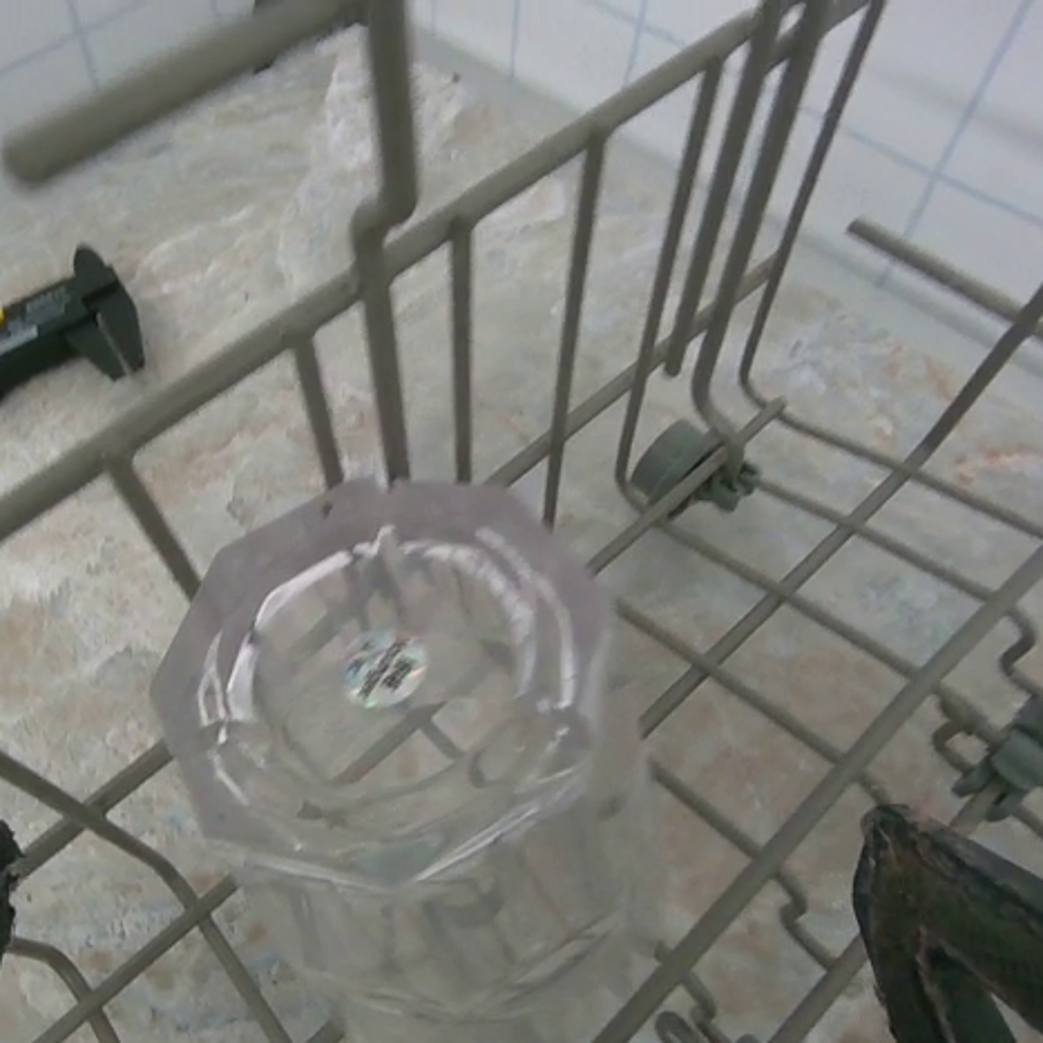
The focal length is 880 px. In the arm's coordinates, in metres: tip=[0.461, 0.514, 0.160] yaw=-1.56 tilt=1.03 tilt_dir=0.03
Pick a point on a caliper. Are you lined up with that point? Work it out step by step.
Caliper: pixel (25, 347)
Going straight down, the gripper lands at: (434, 875)
Error right in the picture ~ -0.155 m
Error up in the picture ~ 0.215 m
Picture right, in the arm's axes = (cos(yaw), sin(yaw)) = (cos(-1.56), sin(-1.56)) = (0.011, -1.000)
Picture up, in the arm's axes = (-sin(yaw), cos(yaw)) = (1.000, 0.011)
Move = error right * picture right + error up * picture up = -0.155 * (0.011, -1.000) + 0.215 * (1.000, 0.011) = (0.213, 0.157) m
New position = tip + move = (0.461, 0.514) + (0.213, 0.157) = (0.674, 0.671) m
Length of the move = sqrt(0.213**2 + 0.157**2) = 0.265 m
Lined up (within 0.02 m)? 0.265 >= 0.02, so no
